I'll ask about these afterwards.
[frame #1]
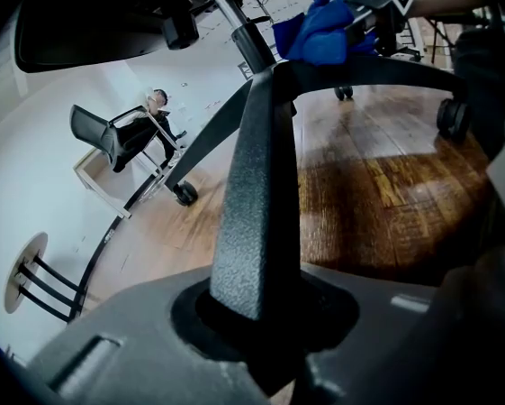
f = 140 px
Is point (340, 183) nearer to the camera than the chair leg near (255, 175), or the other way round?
the chair leg near (255, 175)
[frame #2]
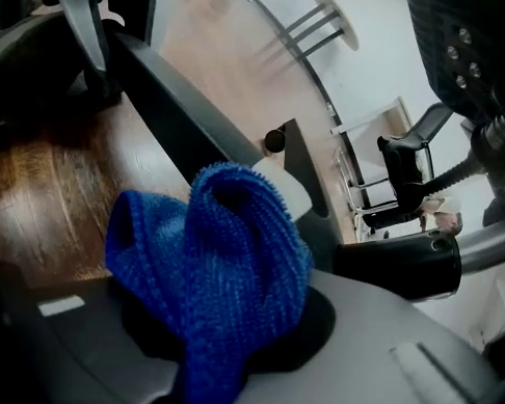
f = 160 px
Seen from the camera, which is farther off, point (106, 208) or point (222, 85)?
point (222, 85)
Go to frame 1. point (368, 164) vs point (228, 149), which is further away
point (228, 149)
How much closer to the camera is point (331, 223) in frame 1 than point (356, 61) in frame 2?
52.7in
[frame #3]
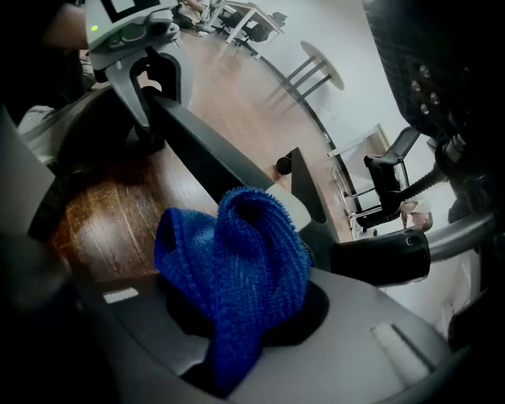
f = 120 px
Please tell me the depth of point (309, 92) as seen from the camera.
63.8in
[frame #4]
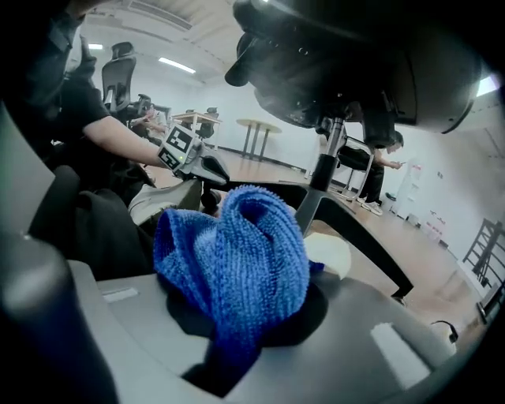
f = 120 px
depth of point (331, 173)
9.9in
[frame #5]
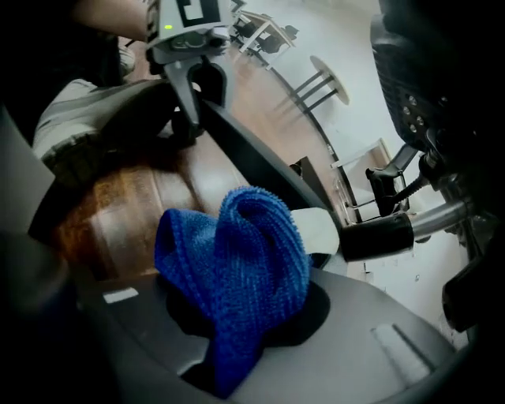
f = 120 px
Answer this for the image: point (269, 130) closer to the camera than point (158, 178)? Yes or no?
no
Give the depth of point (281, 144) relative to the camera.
20.5in
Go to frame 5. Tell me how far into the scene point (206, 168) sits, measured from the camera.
9.3in
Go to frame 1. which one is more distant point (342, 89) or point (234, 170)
point (342, 89)
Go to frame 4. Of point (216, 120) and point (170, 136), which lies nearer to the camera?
point (170, 136)
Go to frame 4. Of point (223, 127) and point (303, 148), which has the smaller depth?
point (303, 148)
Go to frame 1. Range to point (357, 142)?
7.5in
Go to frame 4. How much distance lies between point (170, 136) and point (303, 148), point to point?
111.3in
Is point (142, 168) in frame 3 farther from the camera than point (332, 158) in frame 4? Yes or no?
no
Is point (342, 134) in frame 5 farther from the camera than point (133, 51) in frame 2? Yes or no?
yes
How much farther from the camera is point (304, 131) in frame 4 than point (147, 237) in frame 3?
87.9in
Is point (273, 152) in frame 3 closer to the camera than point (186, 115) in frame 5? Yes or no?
no
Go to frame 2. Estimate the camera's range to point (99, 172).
5.1in
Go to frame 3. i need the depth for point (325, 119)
69.8in
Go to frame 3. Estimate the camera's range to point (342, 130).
66.6in
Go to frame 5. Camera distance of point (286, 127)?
27.7in
